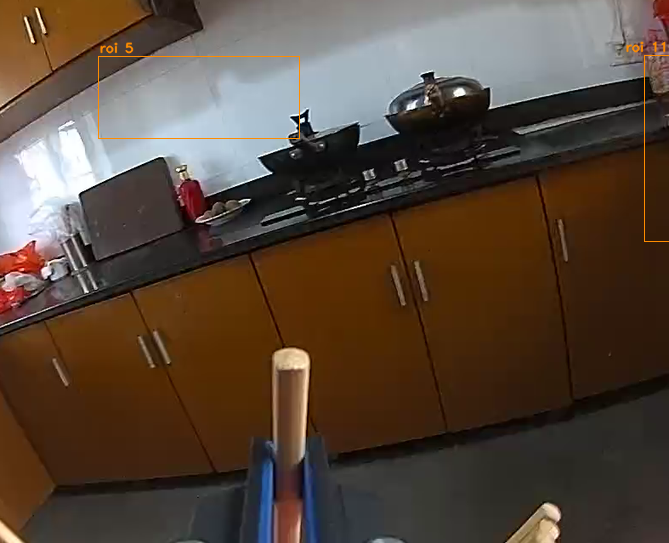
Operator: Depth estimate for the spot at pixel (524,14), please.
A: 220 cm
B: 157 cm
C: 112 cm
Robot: B
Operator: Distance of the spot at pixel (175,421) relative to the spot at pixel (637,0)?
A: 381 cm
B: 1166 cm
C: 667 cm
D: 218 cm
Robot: D
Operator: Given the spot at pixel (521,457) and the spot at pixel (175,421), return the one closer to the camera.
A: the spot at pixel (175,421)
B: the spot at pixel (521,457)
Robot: B
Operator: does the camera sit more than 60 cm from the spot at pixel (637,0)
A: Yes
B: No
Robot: A
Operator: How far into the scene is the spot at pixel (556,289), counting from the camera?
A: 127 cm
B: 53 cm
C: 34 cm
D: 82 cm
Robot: A
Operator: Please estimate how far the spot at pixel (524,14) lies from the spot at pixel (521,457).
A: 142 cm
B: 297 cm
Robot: A
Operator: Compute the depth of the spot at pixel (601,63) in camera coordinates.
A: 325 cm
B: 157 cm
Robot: B
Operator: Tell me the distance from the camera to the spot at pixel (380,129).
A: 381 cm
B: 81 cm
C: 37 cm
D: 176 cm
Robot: D
